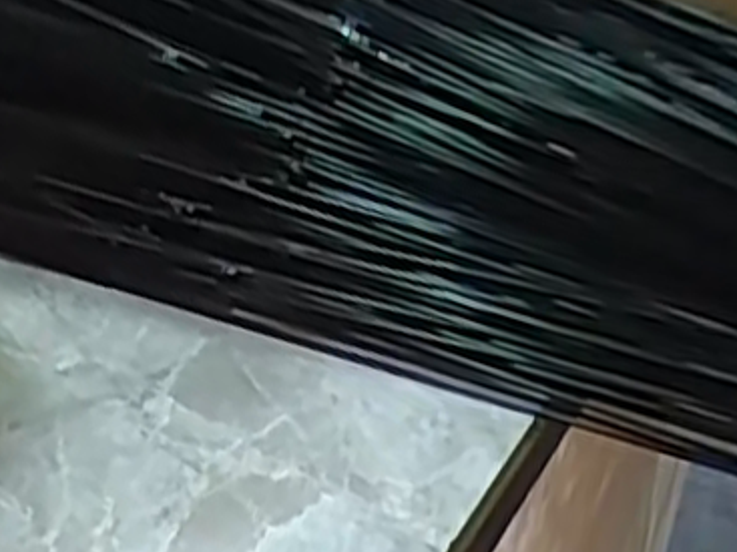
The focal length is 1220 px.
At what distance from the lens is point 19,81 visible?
0.608 meters

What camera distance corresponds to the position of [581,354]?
52.5 cm

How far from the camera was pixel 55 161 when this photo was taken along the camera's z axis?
0.574 m

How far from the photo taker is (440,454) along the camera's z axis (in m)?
0.479

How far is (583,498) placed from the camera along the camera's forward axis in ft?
3.108

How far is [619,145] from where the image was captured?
63.5cm

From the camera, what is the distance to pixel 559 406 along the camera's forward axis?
0.508 meters

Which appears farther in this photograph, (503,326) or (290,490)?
(503,326)

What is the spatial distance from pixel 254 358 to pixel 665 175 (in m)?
0.230

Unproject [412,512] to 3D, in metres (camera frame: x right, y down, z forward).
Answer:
(0.016, 0.086, 0.448)

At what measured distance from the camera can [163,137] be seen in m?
0.604

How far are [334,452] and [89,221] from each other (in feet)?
0.565

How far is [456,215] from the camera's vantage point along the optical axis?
0.592m

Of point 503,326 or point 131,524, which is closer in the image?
point 131,524

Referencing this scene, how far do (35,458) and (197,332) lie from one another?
0.102 m

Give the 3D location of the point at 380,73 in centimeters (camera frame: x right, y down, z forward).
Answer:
(0.6, -10.7, 64.8)

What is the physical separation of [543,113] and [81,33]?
245mm

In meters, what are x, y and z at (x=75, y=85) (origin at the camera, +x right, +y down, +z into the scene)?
(-0.148, -0.096, 0.608)

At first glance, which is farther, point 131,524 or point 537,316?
point 537,316

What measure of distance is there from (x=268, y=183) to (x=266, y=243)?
0.039 m

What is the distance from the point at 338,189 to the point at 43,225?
0.463 feet

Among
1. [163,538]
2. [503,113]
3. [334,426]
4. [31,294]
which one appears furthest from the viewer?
[503,113]

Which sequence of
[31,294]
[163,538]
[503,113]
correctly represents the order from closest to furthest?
[163,538] → [31,294] → [503,113]
